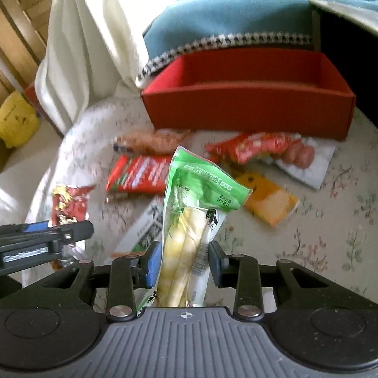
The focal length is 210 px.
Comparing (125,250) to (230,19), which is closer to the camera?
(125,250)

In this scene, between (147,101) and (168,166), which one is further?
(147,101)

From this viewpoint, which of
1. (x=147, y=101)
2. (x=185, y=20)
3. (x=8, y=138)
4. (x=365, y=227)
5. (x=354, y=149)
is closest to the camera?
(x=365, y=227)

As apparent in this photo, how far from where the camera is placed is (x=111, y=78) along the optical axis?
0.44 metres

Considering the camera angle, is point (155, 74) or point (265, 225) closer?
point (265, 225)

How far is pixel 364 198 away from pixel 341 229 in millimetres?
51

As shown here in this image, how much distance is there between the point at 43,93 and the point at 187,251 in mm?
555

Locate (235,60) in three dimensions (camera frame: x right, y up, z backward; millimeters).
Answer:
(88, 242, -352)

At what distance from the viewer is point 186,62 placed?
0.38 meters

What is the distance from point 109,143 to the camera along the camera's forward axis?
1.139 feet

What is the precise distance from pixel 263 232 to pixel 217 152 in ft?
0.35

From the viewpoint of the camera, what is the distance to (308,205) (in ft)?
0.65

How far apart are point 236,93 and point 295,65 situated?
0.644 ft

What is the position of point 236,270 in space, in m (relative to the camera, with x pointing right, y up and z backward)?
(0.022, -0.038, -0.094)

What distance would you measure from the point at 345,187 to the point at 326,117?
0.09 meters

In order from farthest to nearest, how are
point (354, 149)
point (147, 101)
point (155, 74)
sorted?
point (155, 74), point (147, 101), point (354, 149)

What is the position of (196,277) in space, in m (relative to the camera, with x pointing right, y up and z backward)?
(0.005, -0.056, -0.130)

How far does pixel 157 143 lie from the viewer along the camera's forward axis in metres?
0.27

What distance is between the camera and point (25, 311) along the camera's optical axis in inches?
1.69

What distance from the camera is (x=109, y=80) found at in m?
0.44

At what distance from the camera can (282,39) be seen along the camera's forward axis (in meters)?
0.33

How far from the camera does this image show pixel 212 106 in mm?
263

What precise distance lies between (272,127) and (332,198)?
0.12m
